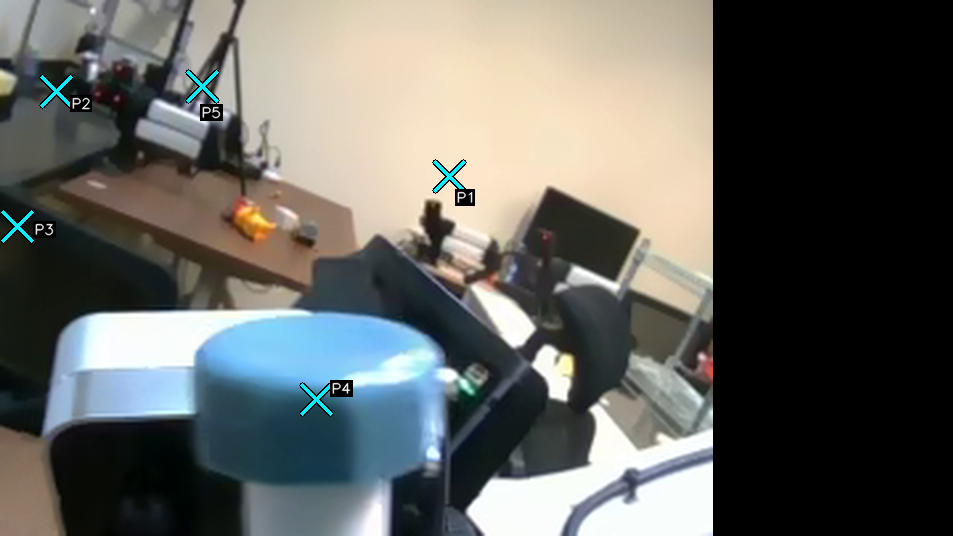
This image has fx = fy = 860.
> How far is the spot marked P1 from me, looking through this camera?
~3.92 m
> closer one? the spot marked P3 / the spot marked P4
the spot marked P4
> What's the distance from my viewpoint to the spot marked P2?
~3.00 m
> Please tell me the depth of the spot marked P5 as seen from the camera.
~3.36 m
